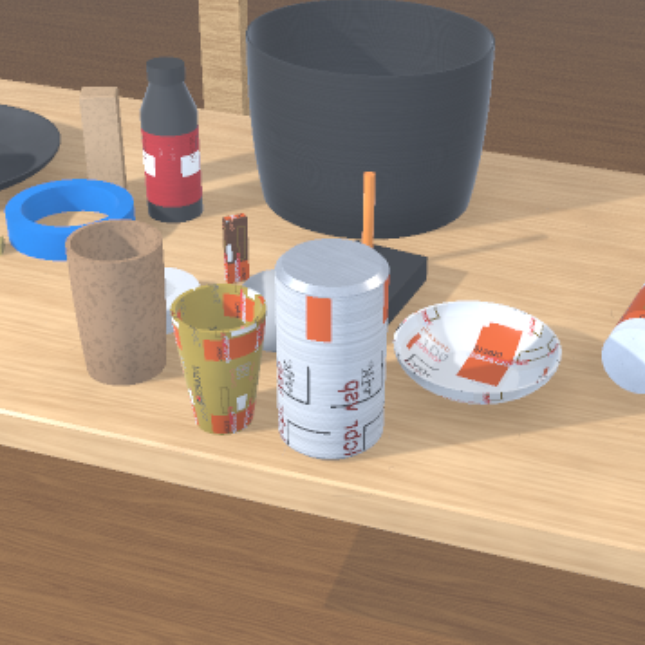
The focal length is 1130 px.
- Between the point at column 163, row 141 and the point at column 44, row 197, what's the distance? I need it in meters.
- 0.12 metres
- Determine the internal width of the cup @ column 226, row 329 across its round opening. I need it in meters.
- 0.05 metres
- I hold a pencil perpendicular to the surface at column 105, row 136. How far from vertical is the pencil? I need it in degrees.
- 90°
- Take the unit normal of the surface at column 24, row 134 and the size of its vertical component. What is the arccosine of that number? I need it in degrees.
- 24°
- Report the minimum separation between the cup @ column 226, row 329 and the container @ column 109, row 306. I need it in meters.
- 0.03 metres
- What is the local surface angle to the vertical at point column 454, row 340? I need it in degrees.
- 58°
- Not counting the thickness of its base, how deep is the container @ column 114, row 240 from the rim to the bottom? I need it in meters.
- 0.09 metres
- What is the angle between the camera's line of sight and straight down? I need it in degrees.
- 58°
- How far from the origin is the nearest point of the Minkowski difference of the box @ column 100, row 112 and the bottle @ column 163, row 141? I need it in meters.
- 0.03 metres
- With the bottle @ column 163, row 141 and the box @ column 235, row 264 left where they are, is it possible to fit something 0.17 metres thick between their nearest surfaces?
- No
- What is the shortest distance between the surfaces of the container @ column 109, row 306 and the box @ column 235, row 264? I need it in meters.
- 0.09 metres
